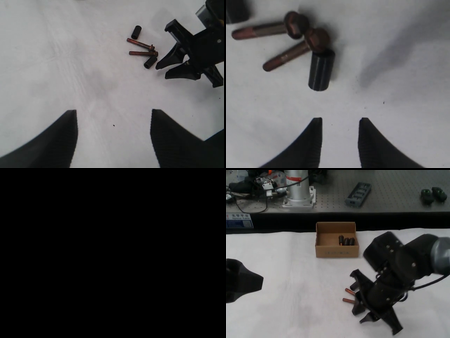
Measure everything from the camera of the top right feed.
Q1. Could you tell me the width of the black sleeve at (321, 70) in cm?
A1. 1.7 centimetres.

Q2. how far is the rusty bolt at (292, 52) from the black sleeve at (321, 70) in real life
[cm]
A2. 2.7 centimetres.

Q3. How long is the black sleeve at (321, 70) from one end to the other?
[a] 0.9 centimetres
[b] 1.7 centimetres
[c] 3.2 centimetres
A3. c

